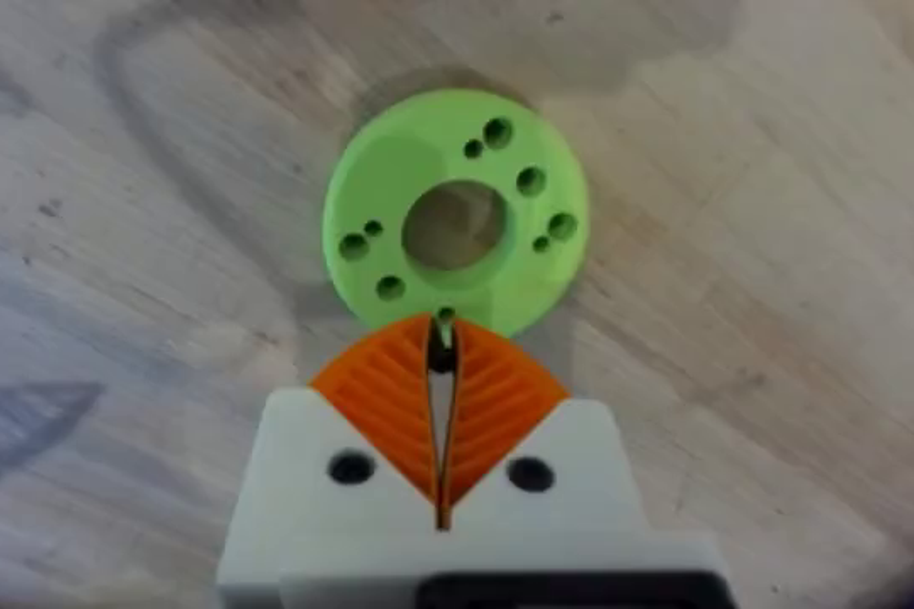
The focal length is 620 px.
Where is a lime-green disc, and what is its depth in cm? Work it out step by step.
Position in the image: (457, 134)
Opposite edges: (326, 203), (586, 217)
Apparent size = sqrt((586 - 326)**2 + (217 - 203)**2) = 260 px
True size ~ 8.4 cm
Depth = focal length * true size / apparent size = 620 * 8.4 / 260 = 20.0 cm
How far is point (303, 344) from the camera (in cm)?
23.3
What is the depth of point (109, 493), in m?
0.253
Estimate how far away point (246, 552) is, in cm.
11.6
